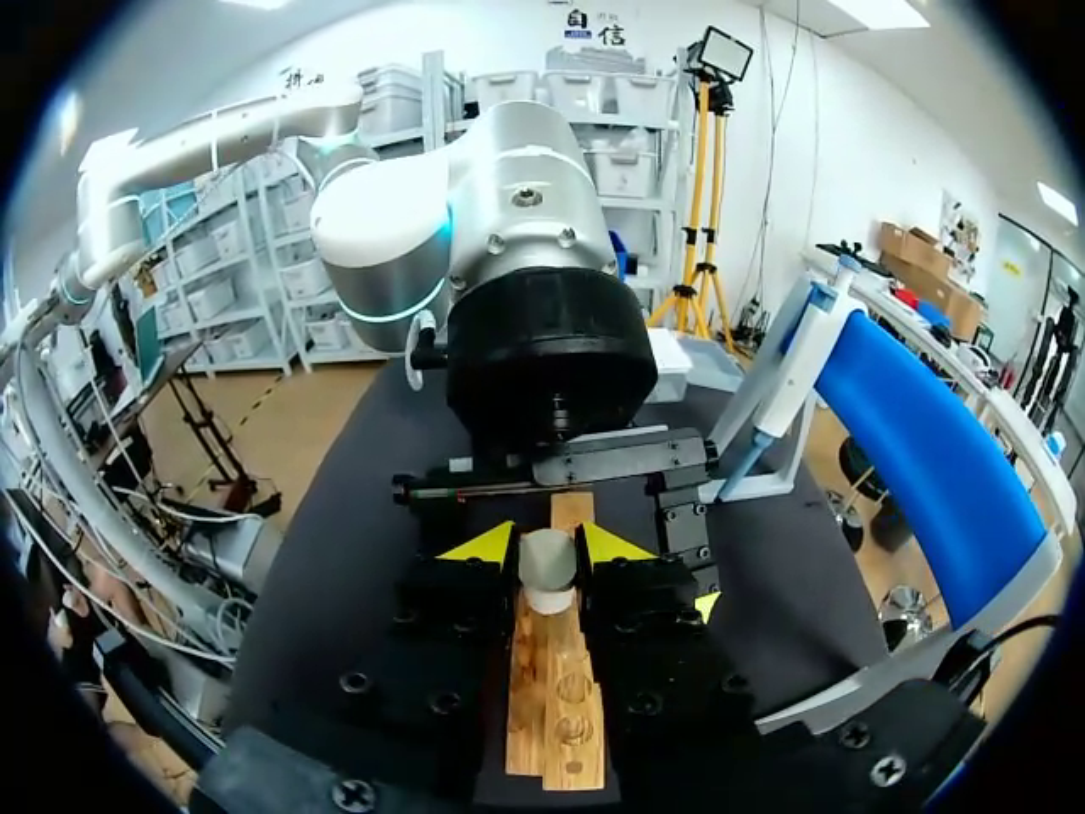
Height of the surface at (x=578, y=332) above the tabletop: 28.7cm
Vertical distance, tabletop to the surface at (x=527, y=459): 21.6cm
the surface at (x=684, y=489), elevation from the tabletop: 20.4cm
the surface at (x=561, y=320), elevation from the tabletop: 29.0cm
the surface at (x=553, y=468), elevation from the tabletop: 21.7cm
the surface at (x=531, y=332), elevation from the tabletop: 28.8cm
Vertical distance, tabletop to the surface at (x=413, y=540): 0.0cm
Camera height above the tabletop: 32.8cm
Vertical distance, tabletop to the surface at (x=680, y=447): 22.1cm
